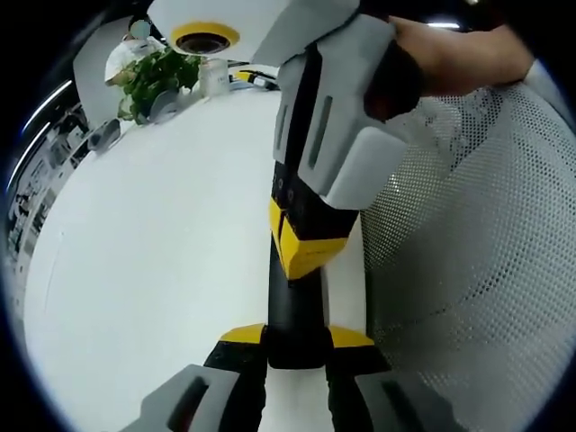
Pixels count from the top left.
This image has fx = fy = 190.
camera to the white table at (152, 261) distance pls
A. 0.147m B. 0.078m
A
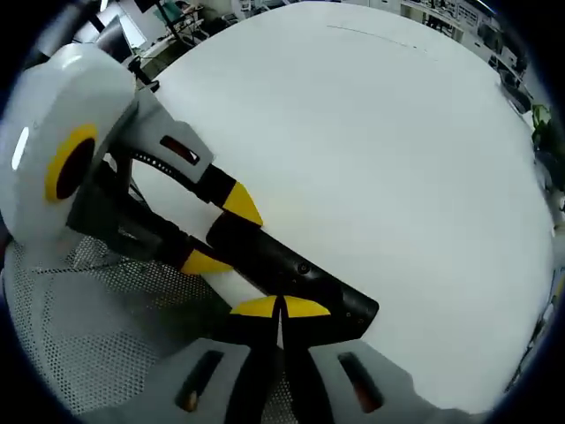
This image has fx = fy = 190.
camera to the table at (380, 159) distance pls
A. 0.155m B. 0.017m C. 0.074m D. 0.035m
A
